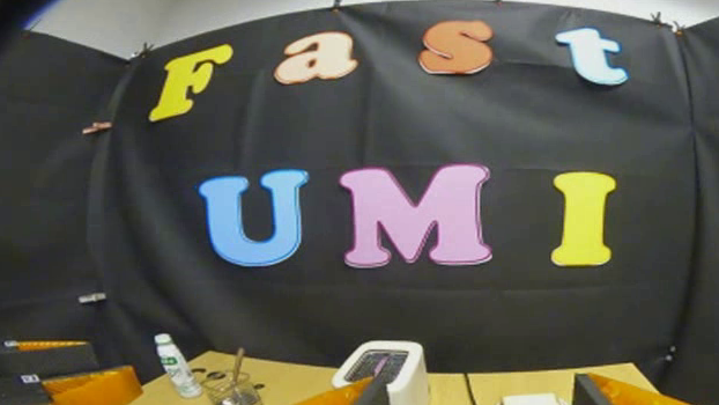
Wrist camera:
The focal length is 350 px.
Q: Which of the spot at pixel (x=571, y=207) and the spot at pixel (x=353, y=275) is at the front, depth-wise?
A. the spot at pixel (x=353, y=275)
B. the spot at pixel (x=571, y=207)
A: B. the spot at pixel (x=571, y=207)
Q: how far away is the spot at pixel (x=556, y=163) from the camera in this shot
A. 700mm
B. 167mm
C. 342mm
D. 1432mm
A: A. 700mm
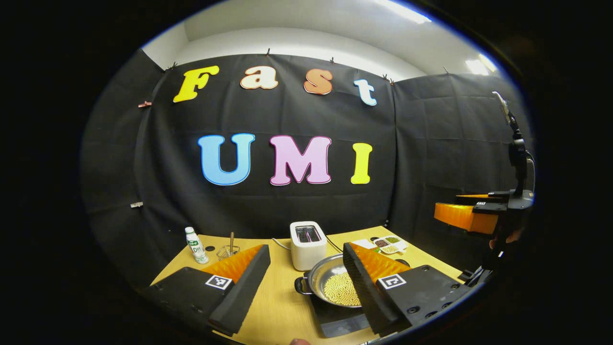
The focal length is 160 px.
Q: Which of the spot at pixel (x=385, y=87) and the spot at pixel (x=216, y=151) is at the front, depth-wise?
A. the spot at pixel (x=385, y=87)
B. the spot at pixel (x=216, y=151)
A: B. the spot at pixel (x=216, y=151)
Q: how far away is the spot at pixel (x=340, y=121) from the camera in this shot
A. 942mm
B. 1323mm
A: A. 942mm
